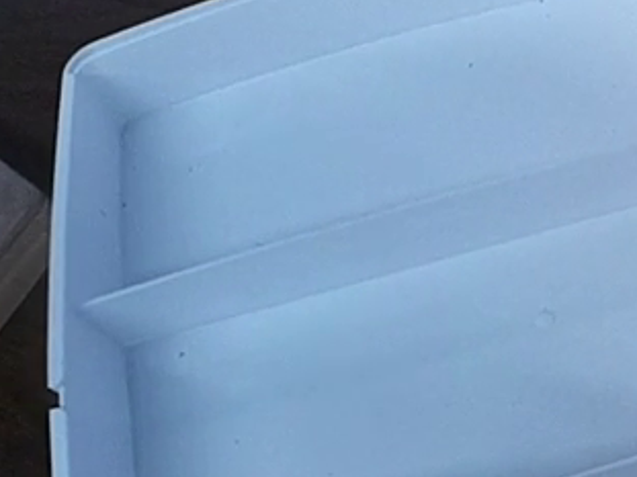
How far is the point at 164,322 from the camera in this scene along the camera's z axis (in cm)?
20.9

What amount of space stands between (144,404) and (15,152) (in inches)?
5.83

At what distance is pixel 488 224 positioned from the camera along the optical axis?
19.8 cm

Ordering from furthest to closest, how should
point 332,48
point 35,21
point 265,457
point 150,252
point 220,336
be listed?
1. point 35,21
2. point 332,48
3. point 150,252
4. point 220,336
5. point 265,457

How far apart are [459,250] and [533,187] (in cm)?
3.0

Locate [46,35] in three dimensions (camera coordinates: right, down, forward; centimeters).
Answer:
(-14.1, -10.7, 33.3)

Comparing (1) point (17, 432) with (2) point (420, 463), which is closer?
(2) point (420, 463)

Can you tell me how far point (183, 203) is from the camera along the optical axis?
24.4 cm

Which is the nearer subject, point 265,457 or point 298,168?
point 265,457

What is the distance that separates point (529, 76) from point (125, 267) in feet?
0.51

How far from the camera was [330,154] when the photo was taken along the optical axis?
23.8cm

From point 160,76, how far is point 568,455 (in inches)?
7.68

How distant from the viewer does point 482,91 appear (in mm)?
236

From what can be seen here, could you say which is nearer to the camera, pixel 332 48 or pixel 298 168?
pixel 298 168

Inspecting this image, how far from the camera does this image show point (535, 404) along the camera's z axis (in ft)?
0.58

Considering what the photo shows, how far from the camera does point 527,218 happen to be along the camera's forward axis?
0.20 metres

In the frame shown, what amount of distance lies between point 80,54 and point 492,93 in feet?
0.49

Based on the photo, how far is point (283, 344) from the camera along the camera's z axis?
20.6 centimetres

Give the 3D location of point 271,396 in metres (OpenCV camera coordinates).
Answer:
(-0.014, 0.046, 0.199)

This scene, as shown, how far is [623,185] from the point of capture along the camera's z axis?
0.635ft

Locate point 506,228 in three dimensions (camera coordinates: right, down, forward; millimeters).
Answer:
(55, -3, 200)

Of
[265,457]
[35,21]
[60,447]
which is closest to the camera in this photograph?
[60,447]

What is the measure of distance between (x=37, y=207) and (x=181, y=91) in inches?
2.81
